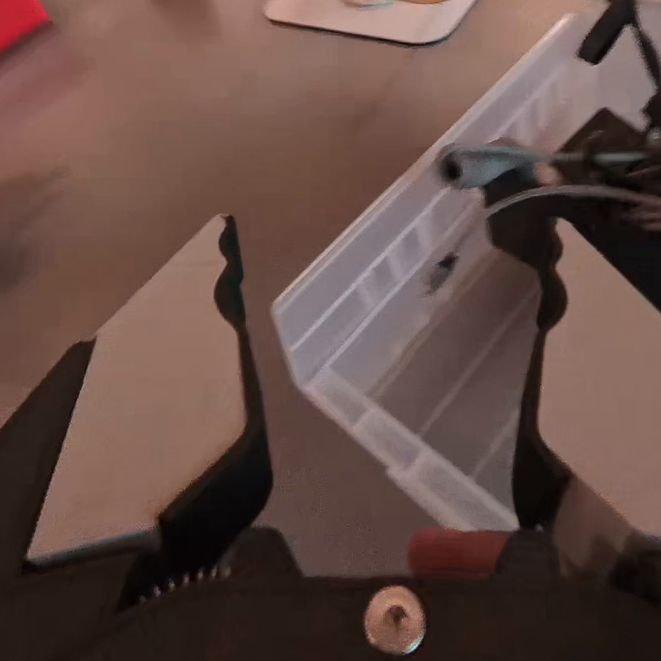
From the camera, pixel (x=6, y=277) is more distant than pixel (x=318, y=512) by 15.8cm.
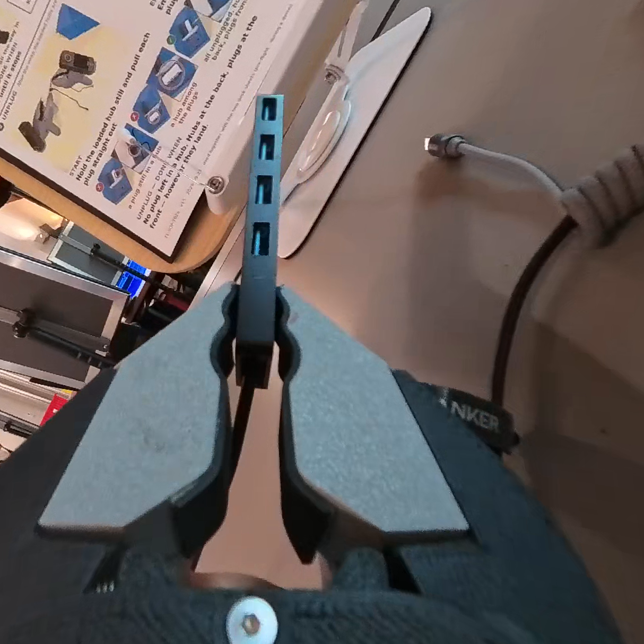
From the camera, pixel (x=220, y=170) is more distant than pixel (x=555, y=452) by 14.1cm.
